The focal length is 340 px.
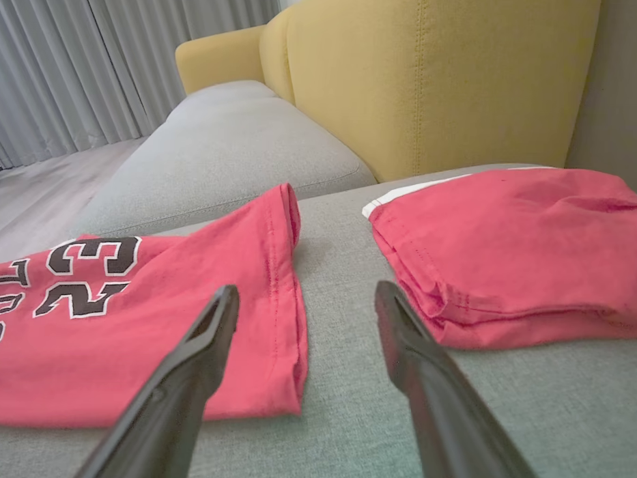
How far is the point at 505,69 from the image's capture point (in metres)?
0.501

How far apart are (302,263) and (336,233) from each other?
55 mm

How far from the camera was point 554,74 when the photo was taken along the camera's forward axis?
52.1 cm

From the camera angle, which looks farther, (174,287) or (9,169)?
(9,169)

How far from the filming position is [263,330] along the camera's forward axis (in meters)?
0.202

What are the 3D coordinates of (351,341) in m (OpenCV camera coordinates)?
(0.020, 0.060, 0.196)

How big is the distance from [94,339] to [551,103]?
0.664 meters

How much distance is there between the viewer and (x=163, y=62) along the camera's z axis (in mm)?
3168

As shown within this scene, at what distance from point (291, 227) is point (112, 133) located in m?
3.779

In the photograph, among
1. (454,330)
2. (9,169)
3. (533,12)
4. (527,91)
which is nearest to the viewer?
(454,330)

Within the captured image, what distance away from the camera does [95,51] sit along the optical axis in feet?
9.829

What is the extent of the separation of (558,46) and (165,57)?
3474mm

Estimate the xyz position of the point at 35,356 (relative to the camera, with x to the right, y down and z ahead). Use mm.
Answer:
(-181, 74, 198)

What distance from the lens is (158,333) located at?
206 mm

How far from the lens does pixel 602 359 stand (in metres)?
0.169

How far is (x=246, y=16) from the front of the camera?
3.189 metres

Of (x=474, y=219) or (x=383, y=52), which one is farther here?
(x=383, y=52)

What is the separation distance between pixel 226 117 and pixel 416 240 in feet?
3.269

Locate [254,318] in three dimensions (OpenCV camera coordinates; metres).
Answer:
(-0.041, 0.051, 0.210)

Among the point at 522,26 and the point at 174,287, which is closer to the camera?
the point at 174,287

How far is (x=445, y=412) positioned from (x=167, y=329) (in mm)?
190

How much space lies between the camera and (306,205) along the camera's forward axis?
386 millimetres

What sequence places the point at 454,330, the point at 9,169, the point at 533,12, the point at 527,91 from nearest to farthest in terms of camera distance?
the point at 454,330 < the point at 533,12 < the point at 527,91 < the point at 9,169
